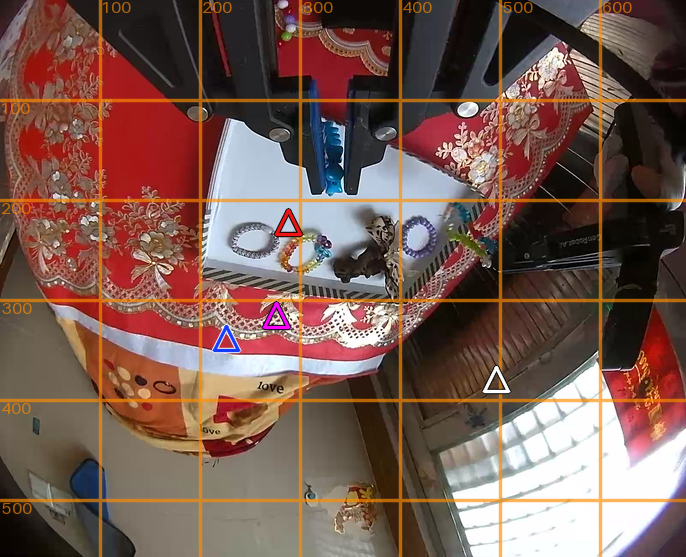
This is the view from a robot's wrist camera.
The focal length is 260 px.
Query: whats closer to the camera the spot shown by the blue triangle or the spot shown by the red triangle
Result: the spot shown by the red triangle
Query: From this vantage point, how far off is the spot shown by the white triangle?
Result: 18.4 inches
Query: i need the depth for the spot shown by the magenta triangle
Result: 16.2 inches
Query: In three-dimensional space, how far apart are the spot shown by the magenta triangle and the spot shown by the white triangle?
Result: 19.3 inches
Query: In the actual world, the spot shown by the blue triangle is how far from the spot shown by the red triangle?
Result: 9.0 inches
